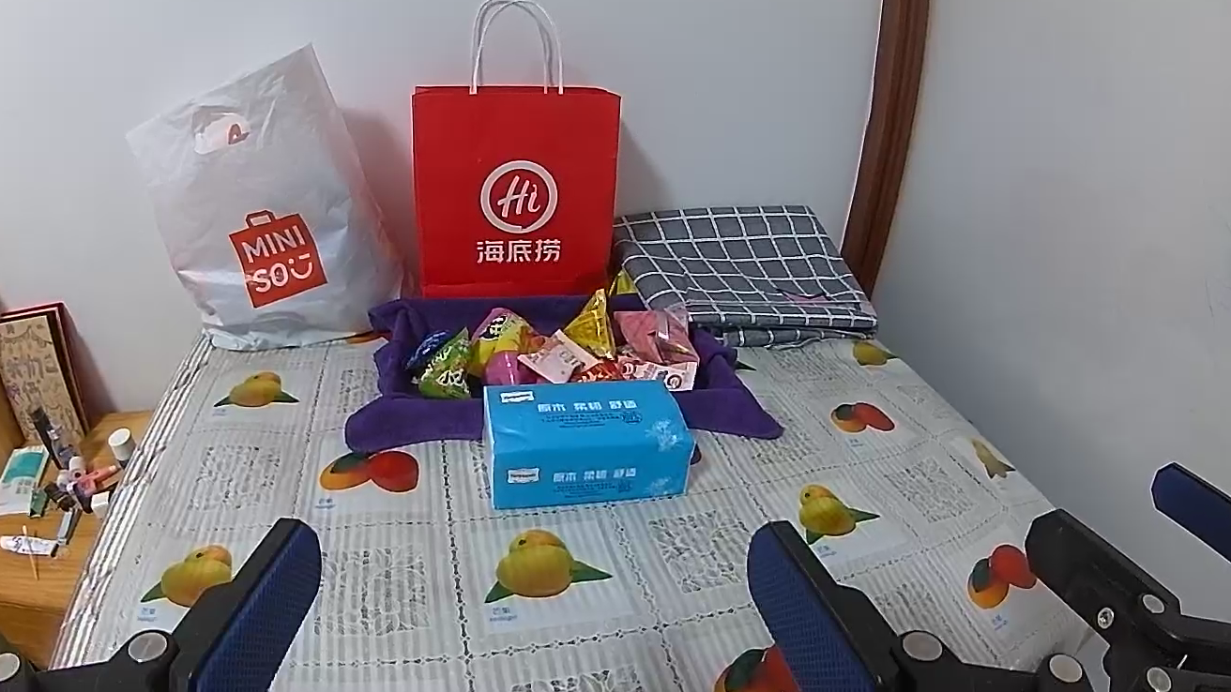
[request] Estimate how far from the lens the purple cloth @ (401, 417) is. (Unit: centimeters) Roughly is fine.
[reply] I'd say 48cm.
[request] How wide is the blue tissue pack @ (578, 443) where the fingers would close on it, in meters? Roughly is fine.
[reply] Around 0.10m across.
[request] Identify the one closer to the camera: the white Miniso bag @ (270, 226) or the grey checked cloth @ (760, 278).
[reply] The closer one is the white Miniso bag.
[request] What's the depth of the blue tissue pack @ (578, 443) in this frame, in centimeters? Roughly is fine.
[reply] The camera is 42cm from the blue tissue pack @ (578, 443).
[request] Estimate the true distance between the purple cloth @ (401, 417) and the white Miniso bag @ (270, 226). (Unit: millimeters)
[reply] Estimated: 256mm.
